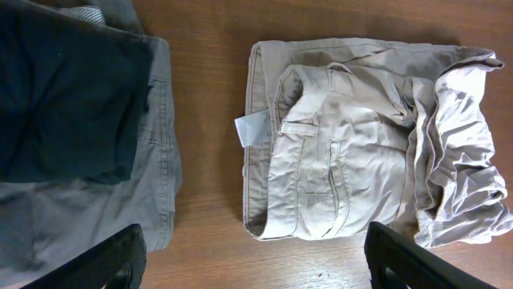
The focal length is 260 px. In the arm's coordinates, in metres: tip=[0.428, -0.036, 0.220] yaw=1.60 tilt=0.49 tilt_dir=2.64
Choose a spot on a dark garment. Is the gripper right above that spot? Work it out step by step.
Dark garment: at (65, 95)
Where the gripper would land: (206, 164)
Error right in the picture ≈ -0.116 m
Error up in the picture ≈ 0.066 m
Picture right, in the arm's axes = (cos(yaw), sin(yaw)) = (cos(1.60), sin(1.60)) = (-0.029, 1.000)
Picture up, in the arm's axes = (-sin(yaw), cos(yaw)) = (-1.000, -0.029)
Move = error right * picture right + error up * picture up = -0.116 * (-0.029, 1.000) + 0.066 * (-1.000, -0.029) = (-0.063, -0.118) m
Goal = tip + move = (0.428, -0.036) + (-0.063, -0.118) = (0.365, -0.154) m
Distance to move = sqrt((-0.063)^2 + (-0.118)^2) = 0.134 m
Lined up (within 0.02 m)? 0.134 >= 0.02, so no
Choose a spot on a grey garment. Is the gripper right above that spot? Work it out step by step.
Grey garment: at (80, 217)
Where the gripper would land: (206, 164)
Error right in the picture ≈ -0.115 m
Error up in the picture ≈ -0.038 m
Picture right, in the arm's axes = (cos(yaw), sin(yaw)) = (cos(1.60), sin(1.60)) = (-0.029, 1.000)
Picture up, in the arm's axes = (-sin(yaw), cos(yaw)) = (-1.000, -0.029)
Move = error right * picture right + error up * picture up = -0.115 * (-0.029, 1.000) + (-0.038) * (-1.000, -0.029) = (0.041, -0.114) m
Goal = tip + move = (0.428, -0.036) + (0.041, -0.114) = (0.469, -0.150) m
Distance to move = sqrt(0.041^2 + (-0.114)^2) = 0.121 m
Lined up (within 0.02 m)? 0.121 >= 0.02, so no
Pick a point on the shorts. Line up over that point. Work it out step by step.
Shorts: at (361, 144)
Where the gripper would land: (206, 164)
Error right in the picture ≈ 0.199 m
Error up in the picture ≈ 0.026 m
Picture right, in the arm's axes = (cos(yaw), sin(yaw)) = (cos(1.60), sin(1.60)) = (-0.029, 1.000)
Picture up, in the arm's axes = (-sin(yaw), cos(yaw)) = (-1.000, -0.029)
Move = error right * picture right + error up * picture up = 0.199 * (-0.029, 1.000) + 0.026 * (-1.000, -0.029) = (-0.032, 0.198) m
Goal = tip + move = (0.428, -0.036) + (-0.032, 0.198) = (0.396, 0.162) m
Distance to move = sqrt((-0.032)^2 + 0.198^2) = 0.201 m
Lined up to begin with (within 0.02 m)? 0.201 >= 0.02, so no
